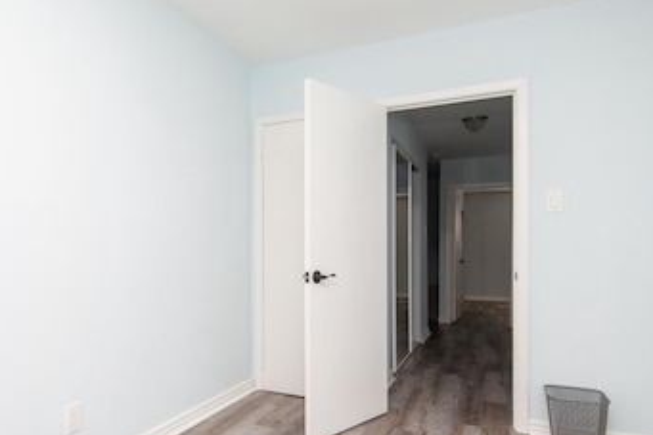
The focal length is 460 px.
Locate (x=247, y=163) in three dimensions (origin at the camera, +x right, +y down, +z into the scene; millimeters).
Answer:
(-604, -368, 3409)

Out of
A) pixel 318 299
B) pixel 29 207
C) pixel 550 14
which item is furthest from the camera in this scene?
pixel 550 14

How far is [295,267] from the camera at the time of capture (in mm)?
3333

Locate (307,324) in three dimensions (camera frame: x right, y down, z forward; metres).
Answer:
(-0.12, 0.59, 2.48)

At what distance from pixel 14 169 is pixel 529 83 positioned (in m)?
2.70

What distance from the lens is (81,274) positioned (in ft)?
6.13

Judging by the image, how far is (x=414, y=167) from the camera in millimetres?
5373

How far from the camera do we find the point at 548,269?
9.27 feet

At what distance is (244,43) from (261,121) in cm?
53

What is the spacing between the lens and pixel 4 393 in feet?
4.81

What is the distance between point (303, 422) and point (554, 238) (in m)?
1.76

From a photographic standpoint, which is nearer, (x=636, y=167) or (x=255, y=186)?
(x=636, y=167)

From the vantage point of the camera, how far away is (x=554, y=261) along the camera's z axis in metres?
2.82

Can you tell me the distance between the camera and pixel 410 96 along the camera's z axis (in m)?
3.19

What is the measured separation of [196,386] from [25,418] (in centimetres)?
118

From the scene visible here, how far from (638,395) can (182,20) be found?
3212 millimetres

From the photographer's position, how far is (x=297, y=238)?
11.0 feet

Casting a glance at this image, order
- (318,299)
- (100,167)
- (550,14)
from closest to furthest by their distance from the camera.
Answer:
(100,167), (318,299), (550,14)

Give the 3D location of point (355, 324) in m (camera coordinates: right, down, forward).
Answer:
(0.15, 0.67, 2.83)

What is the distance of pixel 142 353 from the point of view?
2.19 m

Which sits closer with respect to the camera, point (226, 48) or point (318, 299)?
point (318, 299)

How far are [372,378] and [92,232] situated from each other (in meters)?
1.91

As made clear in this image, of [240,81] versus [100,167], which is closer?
[100,167]
